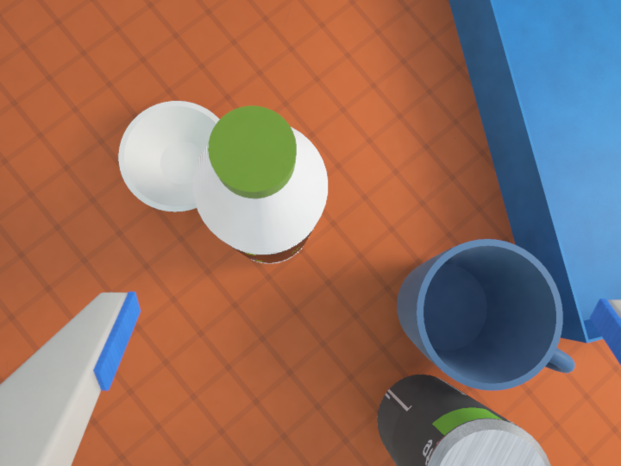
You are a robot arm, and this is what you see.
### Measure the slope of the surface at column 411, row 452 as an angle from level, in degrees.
90°

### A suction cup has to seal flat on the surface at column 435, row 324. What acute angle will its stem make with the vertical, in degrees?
0°

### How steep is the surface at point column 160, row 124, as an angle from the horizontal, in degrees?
44°

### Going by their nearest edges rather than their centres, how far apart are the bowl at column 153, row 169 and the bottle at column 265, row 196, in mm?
8 mm

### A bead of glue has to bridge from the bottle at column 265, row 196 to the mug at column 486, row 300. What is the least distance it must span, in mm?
71 mm

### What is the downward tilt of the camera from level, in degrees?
83°

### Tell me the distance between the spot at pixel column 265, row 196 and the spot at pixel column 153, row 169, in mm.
206 mm

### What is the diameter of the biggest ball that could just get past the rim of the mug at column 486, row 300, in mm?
80 mm

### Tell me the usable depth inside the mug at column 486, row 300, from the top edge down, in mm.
77 mm

